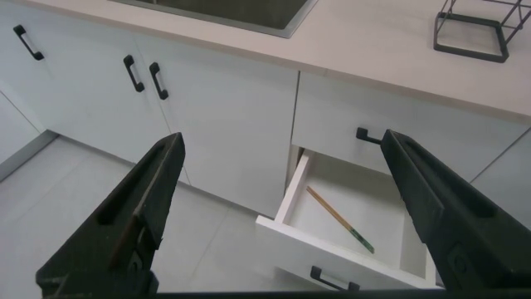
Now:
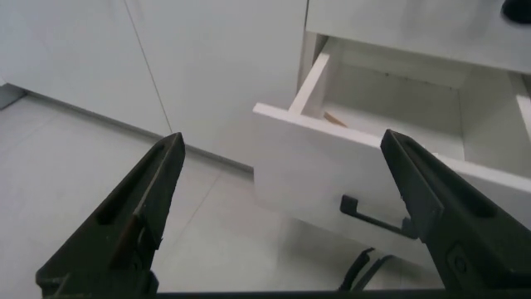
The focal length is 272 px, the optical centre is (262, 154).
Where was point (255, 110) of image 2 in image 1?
[259, 222]
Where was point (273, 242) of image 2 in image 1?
[269, 270]
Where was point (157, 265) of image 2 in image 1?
[181, 288]
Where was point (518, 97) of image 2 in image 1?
hidden
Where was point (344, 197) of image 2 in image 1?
[313, 267]
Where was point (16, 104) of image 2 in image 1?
[53, 143]
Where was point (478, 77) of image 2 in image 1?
hidden
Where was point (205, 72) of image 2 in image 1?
[219, 154]
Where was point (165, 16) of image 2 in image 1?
[192, 121]
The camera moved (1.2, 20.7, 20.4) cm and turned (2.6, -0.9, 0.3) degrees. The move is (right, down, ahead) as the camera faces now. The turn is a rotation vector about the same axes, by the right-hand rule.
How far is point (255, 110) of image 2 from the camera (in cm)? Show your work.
Same point in image 1: (259, 222)
Lens distortion: small
With the camera's turn undone = (259, 222) rotated by (-2.6, 0.9, -0.3) degrees = (264, 235)
Disparity in y = 235 - 110 = 125 px
Pixels from centre = 235 - 154 = 81 px
Depth = (focal length * move down - pixels from centre * move ahead) / disparity = (272 * 20.7 - 81 * 20.4) / 125 = (5630.4 - 1652.4) / 125 = 3978 / 125 = 31.8 cm
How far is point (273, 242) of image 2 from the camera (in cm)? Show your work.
Same point in image 1: (269, 270)
Lens distortion: small
With the camera's turn undone = (269, 270) rotated by (-2.6, 0.9, -0.3) degrees = (274, 285)
Disparity in y = 285 - 242 = 43 px
Pixels from centre = 285 - 154 = 131 px
Depth = (focal length * move down - pixels from centre * move ahead) / disparity = (272 * 20.7 - 131 * 20.4) / 43 = (5630.4 - 2672.4) / 43 = 2958 / 43 = 68.8 cm
